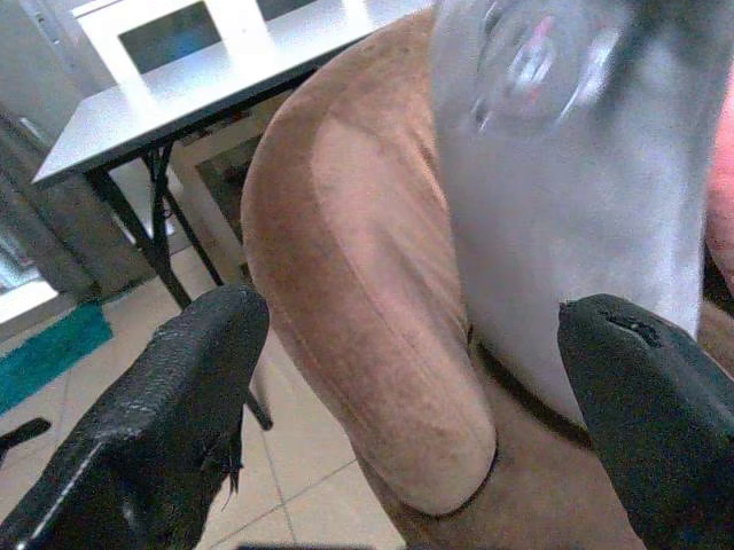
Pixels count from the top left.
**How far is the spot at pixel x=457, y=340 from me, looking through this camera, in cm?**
44.2

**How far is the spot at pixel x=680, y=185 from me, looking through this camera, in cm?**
27.5

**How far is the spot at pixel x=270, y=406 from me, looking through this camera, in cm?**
112.1

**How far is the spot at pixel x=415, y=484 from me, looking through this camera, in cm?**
40.7

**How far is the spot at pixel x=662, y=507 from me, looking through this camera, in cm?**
7.1

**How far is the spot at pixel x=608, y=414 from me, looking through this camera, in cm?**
8.3

